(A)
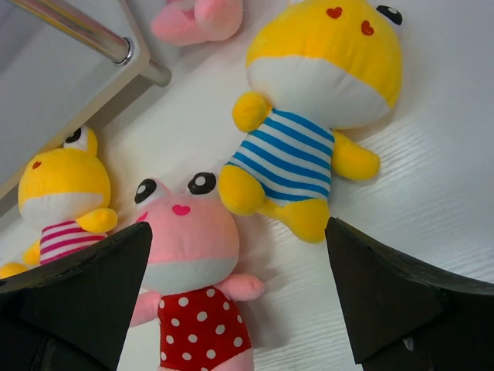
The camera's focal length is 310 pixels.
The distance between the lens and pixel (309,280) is 28.0 centimeters.
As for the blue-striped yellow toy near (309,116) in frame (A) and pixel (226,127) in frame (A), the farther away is pixel (226,127) in frame (A).
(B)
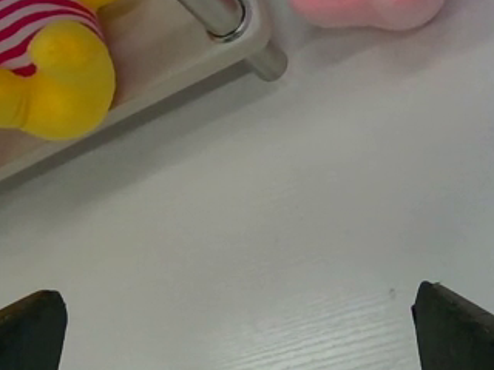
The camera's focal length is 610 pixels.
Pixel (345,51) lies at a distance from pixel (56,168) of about 24.9 centimeters.
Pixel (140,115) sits 47.1 centimeters from the camera.
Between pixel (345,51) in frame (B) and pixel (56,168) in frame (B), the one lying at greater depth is pixel (56,168) in frame (B).
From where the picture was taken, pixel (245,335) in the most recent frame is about 38.4 centimeters away.
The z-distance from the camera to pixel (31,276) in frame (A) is 8.2 centimeters.
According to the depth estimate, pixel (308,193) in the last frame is 39.1 centimeters from the camera.
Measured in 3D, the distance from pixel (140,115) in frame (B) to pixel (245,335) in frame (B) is 19.0 centimeters.
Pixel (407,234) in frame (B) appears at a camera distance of 35.5 centimeters.
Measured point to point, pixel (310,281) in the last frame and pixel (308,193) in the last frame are 5.7 centimeters apart.
